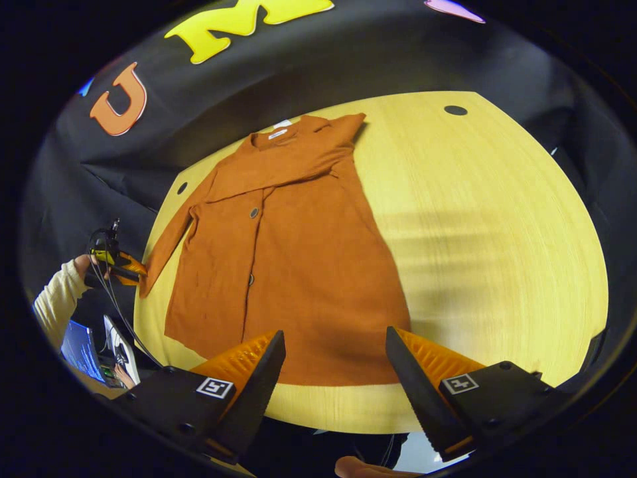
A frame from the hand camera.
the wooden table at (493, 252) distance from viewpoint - 19 centimetres
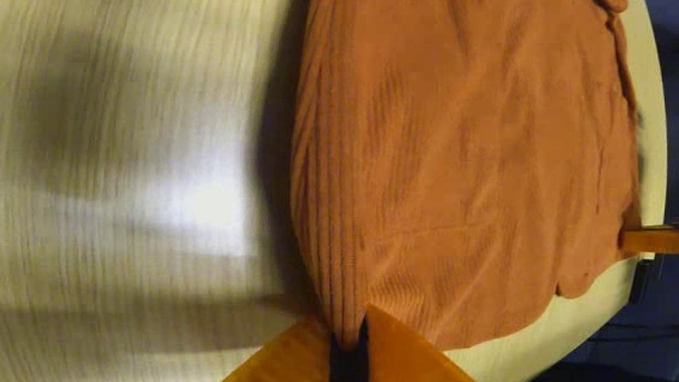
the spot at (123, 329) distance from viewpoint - 11 centimetres
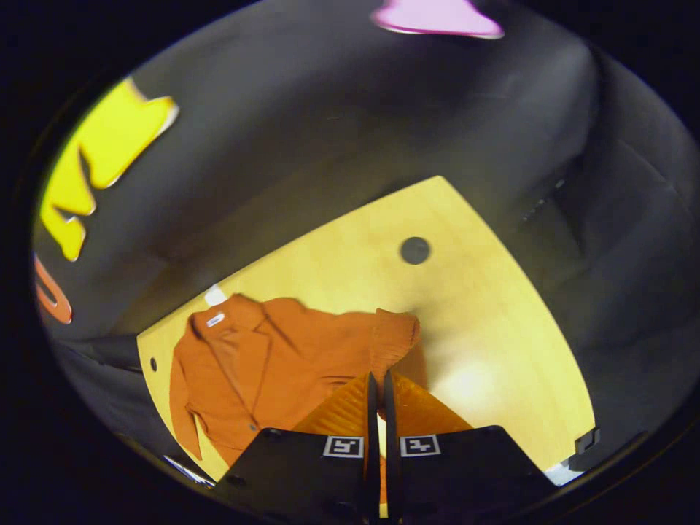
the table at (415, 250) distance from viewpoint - 39 centimetres
